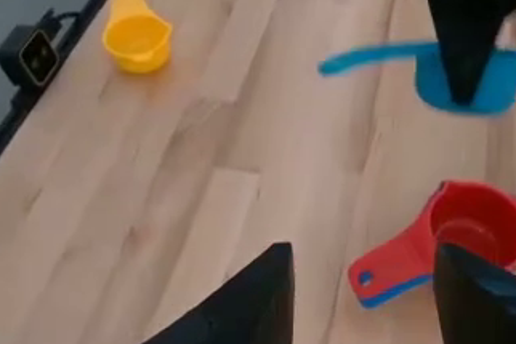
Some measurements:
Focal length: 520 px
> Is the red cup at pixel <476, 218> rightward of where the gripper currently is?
yes
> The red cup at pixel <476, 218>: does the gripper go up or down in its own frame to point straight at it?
down
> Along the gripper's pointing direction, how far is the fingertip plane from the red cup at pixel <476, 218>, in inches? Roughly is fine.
11 in
